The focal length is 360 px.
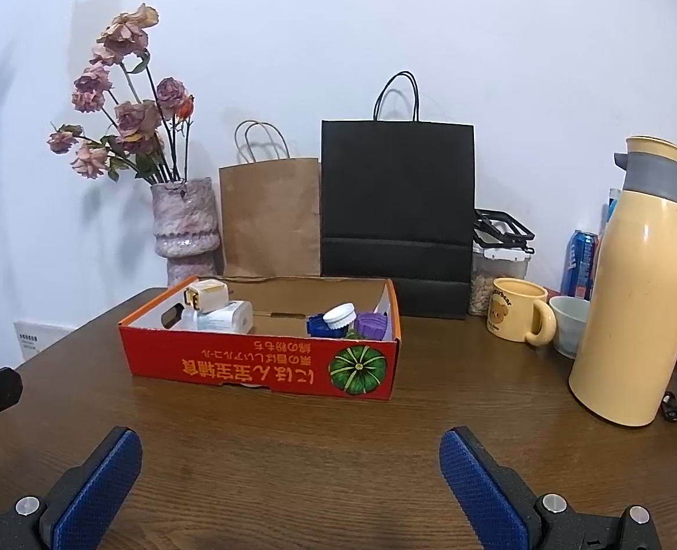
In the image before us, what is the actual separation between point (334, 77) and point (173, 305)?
50.8 centimetres

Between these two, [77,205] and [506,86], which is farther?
[77,205]

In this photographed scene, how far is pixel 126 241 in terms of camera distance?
771mm

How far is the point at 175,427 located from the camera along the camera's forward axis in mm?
300

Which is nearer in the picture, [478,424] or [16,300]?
[478,424]

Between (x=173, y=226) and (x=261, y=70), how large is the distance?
0.361 m

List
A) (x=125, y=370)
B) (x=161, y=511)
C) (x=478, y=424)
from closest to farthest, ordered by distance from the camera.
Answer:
(x=161, y=511) < (x=478, y=424) < (x=125, y=370)

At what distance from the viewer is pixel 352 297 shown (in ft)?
1.858

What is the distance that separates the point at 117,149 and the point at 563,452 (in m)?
0.849

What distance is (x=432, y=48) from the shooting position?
576 mm

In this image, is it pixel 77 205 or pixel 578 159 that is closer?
pixel 578 159

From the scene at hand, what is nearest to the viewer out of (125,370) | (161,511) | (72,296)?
(161,511)

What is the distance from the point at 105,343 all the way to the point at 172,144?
14.05 inches

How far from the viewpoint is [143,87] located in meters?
0.658

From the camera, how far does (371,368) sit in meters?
0.351

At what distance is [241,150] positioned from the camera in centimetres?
68.3

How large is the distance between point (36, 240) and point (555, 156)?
4.497 ft

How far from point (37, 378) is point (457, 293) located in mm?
666

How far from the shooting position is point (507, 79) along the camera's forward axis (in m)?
0.571

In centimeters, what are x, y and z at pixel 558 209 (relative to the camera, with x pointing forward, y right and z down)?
(62.5, 44.9, -14.6)

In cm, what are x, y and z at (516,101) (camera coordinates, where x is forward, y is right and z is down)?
(58.2, 35.3, -34.6)

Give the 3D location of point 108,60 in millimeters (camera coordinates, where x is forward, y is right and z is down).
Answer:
(456, -382, -403)

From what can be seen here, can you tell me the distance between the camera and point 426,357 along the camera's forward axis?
1.507ft
